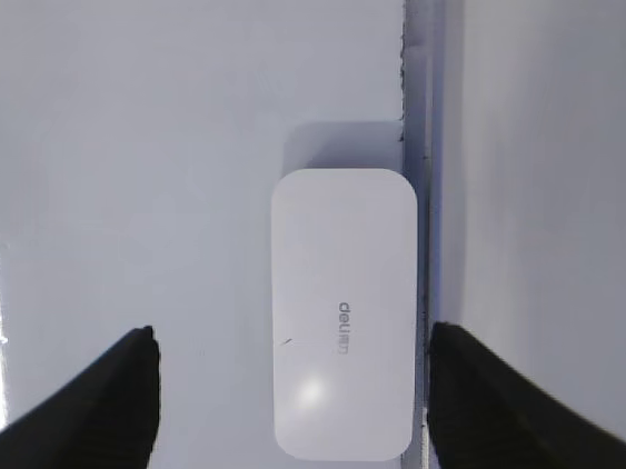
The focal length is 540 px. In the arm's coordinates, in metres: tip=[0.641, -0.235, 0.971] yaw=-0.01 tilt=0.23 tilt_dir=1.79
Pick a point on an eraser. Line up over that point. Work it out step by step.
Eraser: at (346, 312)
Where the gripper would land: (300, 254)
Gap right in the image ≈ 0.019 m
Gap up in the image ≈ -0.025 m
Image right, in the arm's axes = (cos(yaw), sin(yaw)) = (cos(-0.01), sin(-0.01)) = (1.000, -0.010)
Image up, in the arm's axes = (-sin(yaw), cos(yaw)) = (0.010, 1.000)
Move = gap right × image right + gap up × image up = 0.019 × (1.000, -0.010) + (-0.025) × (0.010, 1.000) = (0.019, -0.025) m
Target = tip + move = (0.641, -0.235) + (0.019, -0.025) = (0.660, -0.260) m
Length of the move = √(0.019² + (-0.025)²) = 0.031 m
Lined up before moving (within 0.02 m)? 0.031 ≥ 0.02, so no
